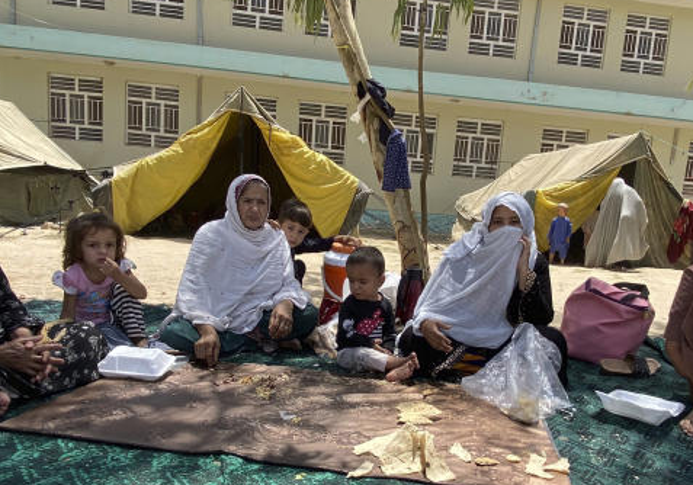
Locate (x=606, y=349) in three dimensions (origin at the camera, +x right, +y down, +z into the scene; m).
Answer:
(1.57, 0.65, 4.29)

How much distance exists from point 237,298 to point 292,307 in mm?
321

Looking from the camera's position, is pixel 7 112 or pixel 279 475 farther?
pixel 7 112

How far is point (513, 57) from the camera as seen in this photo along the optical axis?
16.7 m

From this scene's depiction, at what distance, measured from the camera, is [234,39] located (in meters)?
16.0

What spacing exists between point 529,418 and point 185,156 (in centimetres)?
864

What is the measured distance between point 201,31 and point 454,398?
1387 centimetres

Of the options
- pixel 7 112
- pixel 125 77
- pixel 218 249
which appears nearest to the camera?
pixel 218 249

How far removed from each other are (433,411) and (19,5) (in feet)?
49.7

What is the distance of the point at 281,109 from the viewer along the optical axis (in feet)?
53.7

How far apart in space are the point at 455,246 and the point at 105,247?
1.84 metres

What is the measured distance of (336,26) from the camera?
547 centimetres

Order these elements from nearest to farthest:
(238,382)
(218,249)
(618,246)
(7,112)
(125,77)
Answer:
(238,382) < (218,249) < (618,246) < (7,112) < (125,77)

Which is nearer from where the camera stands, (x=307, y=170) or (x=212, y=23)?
(x=307, y=170)

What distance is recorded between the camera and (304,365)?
406 cm

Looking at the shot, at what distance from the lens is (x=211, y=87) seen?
52.5 ft

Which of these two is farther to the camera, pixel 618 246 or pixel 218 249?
pixel 618 246

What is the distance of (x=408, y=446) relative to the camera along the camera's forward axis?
278 centimetres

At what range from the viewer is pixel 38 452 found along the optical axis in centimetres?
266

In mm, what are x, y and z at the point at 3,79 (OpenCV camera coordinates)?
(-6857, -3207, 15570)

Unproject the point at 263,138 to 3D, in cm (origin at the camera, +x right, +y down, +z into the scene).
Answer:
(-129, -160, 1193)

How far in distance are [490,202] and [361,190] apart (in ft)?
24.8

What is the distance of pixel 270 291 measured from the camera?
4.32 m
